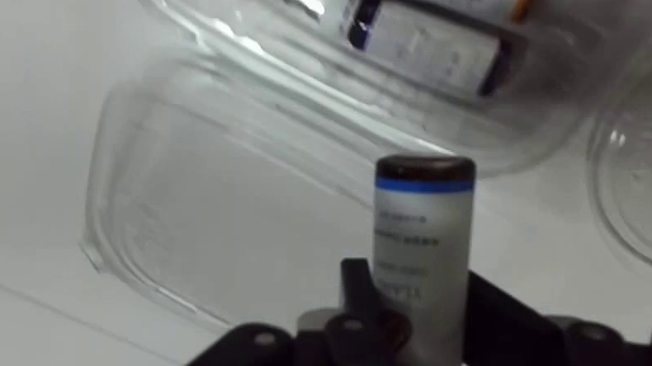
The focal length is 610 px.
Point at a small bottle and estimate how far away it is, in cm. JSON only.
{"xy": [424, 246], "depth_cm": 14.2}
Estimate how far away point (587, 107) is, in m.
0.260
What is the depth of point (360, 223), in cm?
31.0
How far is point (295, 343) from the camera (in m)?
0.127
